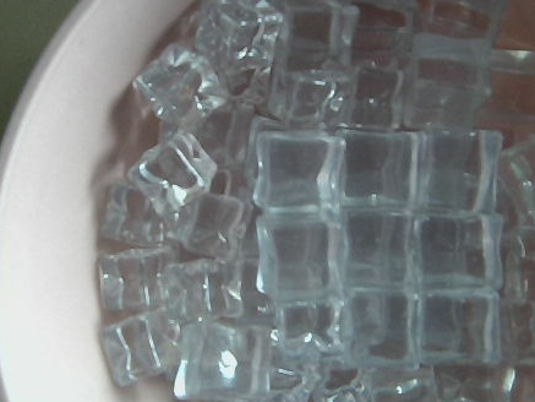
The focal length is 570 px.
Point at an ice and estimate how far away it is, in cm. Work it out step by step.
Position in the image: (181, 86)
Endpoints: (159, 57), (203, 116)
Apparent size = √((203 − 159)² + (116 − 57)²) = 74 px
Physical size ≈ 2.2 cm
Distance from the camera = focal length × physical size ÷ apparent size = 570 × 2.2 ÷ 74 = 16.9 cm
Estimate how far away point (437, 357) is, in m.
0.174
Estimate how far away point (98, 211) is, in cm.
17.8
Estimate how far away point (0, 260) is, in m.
0.128
